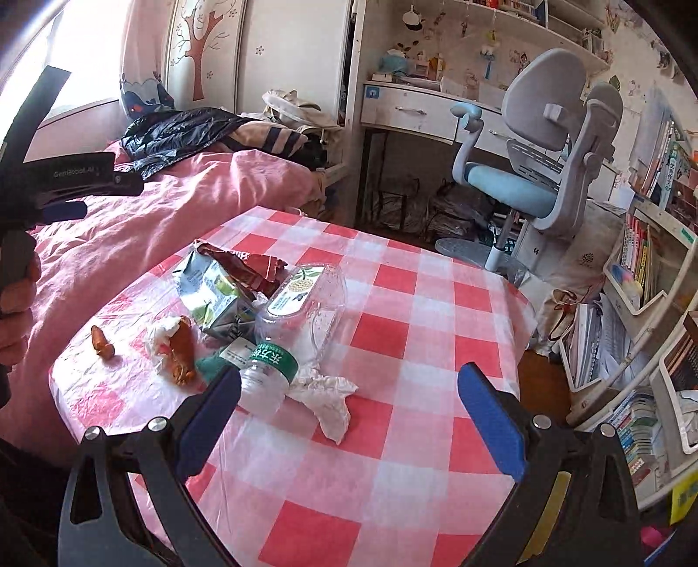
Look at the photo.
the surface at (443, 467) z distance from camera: 17 cm.
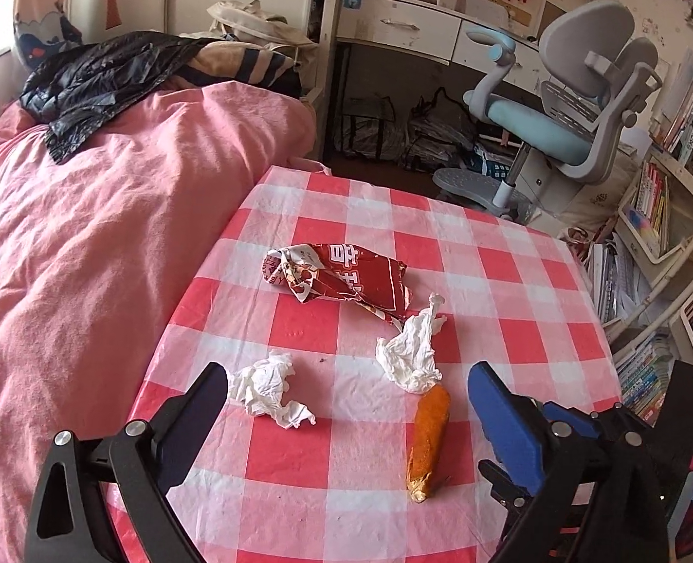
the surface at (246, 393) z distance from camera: 19 cm.
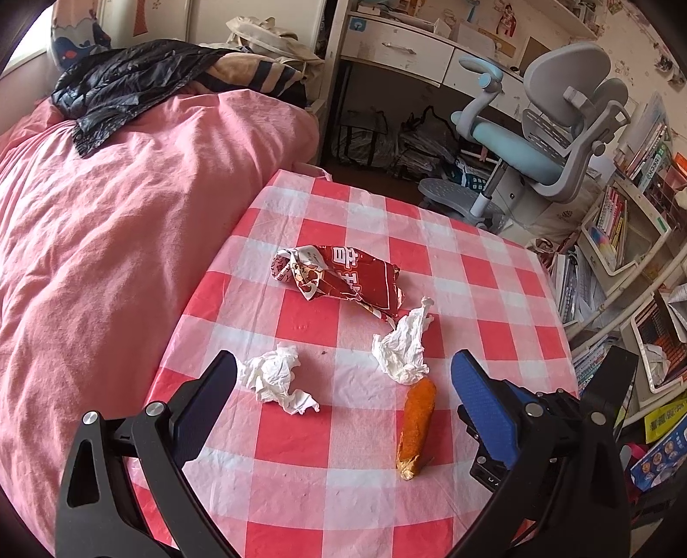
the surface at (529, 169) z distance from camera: 54 cm.
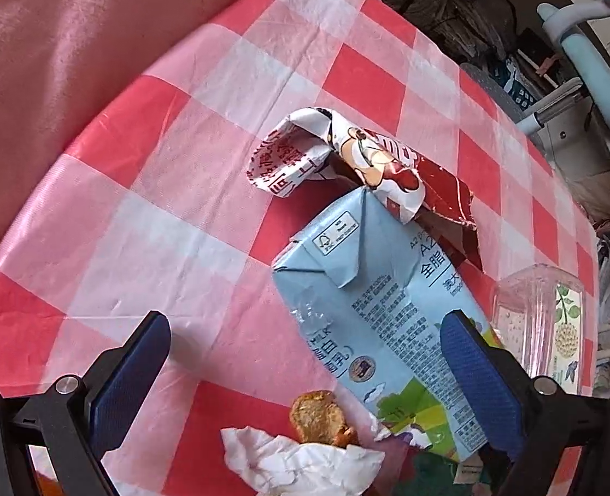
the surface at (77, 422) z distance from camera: 6 cm.
